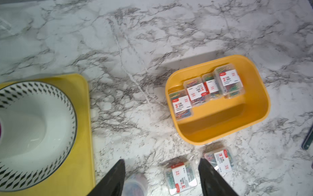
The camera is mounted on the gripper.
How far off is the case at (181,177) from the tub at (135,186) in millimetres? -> 101
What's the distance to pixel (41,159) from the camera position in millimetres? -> 252
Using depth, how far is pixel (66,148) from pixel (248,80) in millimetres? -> 460
